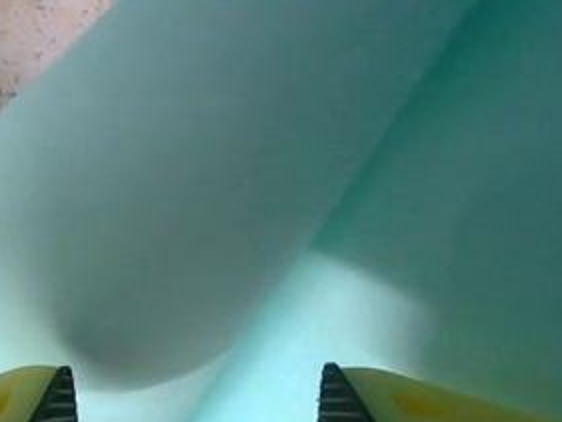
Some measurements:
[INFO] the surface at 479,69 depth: 8.5 cm
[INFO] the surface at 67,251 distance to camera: 10.8 cm
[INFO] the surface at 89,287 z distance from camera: 10.9 cm
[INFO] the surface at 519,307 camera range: 9.2 cm
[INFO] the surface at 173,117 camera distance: 9.5 cm
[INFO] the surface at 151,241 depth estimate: 10.4 cm
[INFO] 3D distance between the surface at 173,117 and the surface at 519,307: 4.5 cm
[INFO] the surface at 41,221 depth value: 10.8 cm
